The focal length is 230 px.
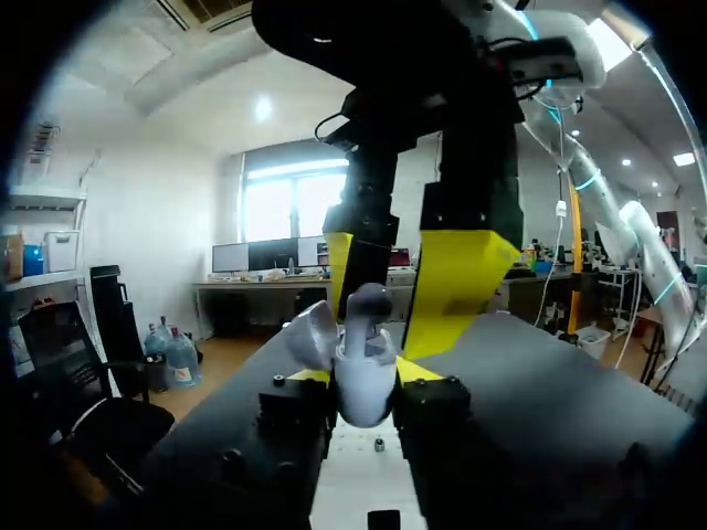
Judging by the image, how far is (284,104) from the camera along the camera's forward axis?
186.2cm

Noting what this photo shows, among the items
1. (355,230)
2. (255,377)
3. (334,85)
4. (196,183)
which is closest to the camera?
(355,230)

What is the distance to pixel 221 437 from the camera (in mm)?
183

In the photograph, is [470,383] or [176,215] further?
[176,215]

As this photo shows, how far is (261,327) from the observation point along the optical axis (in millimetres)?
2869

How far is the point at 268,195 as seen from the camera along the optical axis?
9.369 feet

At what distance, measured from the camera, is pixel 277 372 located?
36.6 centimetres

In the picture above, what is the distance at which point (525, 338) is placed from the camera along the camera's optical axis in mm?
420

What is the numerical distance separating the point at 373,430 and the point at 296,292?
8.645 feet

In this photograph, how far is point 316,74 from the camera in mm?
1505

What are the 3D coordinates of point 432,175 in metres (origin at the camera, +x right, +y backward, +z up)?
(0.873, -2.700, 1.212)

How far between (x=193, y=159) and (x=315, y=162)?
5.303ft

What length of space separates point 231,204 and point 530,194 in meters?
4.066

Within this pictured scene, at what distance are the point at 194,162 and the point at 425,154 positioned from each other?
2957mm

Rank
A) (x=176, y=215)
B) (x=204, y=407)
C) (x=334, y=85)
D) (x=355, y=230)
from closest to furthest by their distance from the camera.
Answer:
1. (x=355, y=230)
2. (x=204, y=407)
3. (x=334, y=85)
4. (x=176, y=215)

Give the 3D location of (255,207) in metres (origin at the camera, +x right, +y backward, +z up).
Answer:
(-1.485, -2.873, 0.868)

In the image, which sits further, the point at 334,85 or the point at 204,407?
the point at 334,85

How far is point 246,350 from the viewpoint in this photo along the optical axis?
2111 mm

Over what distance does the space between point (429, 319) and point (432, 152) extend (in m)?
3.167

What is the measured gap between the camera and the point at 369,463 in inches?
6.53

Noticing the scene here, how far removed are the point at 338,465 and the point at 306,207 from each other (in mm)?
2952

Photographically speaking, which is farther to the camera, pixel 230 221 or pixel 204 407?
pixel 230 221

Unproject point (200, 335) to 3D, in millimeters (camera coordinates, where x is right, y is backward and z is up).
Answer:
(-1969, -2223, -784)
